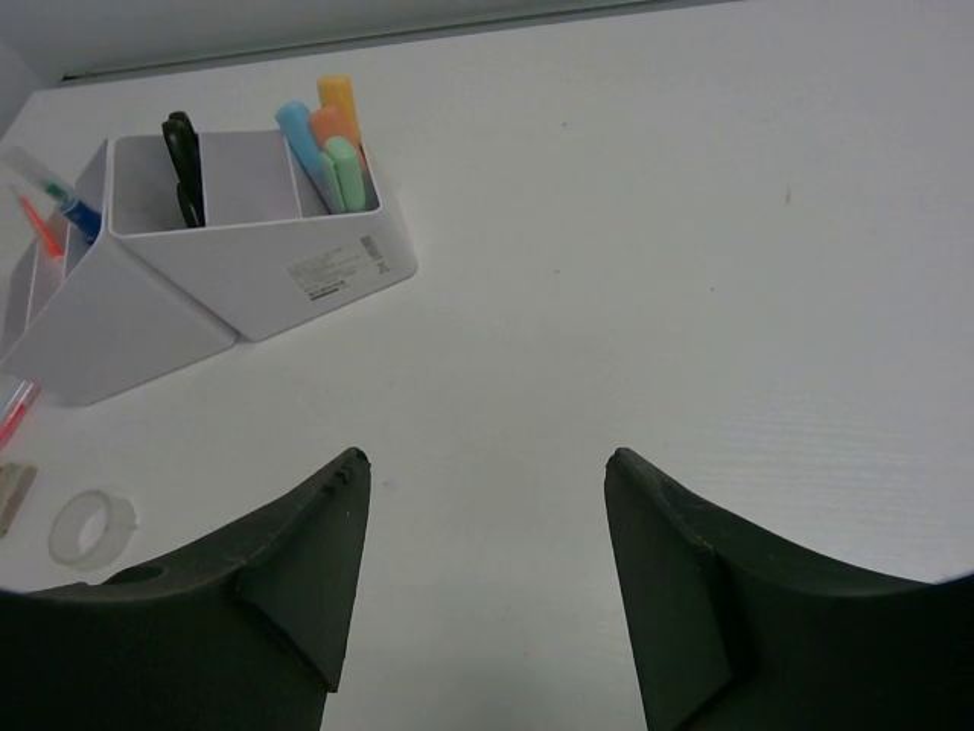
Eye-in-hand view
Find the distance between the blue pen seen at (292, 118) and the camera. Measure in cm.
approximately 39.5 cm
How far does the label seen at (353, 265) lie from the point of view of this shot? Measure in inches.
approximately 16.4 in
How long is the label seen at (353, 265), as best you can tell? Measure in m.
approximately 0.062 m
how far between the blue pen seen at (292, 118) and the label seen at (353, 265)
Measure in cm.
approximately 10.4 cm
